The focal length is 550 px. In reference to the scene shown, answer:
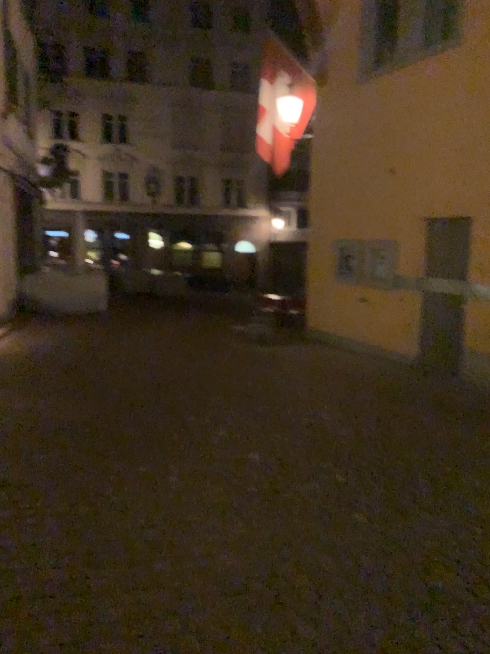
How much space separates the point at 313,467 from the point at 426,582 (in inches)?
57.2

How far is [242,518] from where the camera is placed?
3.26 m

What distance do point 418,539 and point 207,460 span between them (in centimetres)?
165

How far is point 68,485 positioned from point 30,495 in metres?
0.25

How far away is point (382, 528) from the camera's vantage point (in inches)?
126

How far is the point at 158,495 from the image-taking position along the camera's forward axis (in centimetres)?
352

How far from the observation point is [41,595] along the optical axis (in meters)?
2.50

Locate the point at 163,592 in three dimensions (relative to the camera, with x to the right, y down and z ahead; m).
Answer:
(-0.37, 1.26, 2.55)

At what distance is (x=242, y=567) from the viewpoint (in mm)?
2764

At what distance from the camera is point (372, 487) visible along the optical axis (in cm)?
375

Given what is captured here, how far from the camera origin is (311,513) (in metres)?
3.35

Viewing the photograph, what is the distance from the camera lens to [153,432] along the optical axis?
4738 millimetres

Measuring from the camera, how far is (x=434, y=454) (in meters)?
4.44

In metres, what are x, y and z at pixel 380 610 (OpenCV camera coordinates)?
(0.61, 1.30, 2.45)

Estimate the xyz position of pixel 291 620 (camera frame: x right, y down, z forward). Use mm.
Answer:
(204, 1305, 2383)
